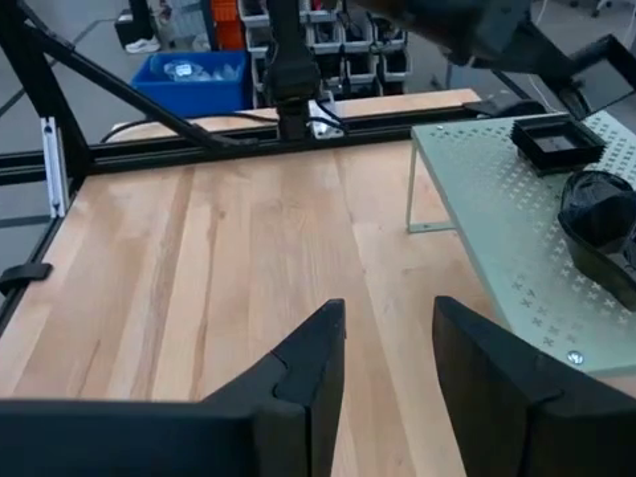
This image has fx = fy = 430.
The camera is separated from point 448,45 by 339 millimeters.
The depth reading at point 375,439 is 373 millimeters.
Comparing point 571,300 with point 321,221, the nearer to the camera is point 571,300.
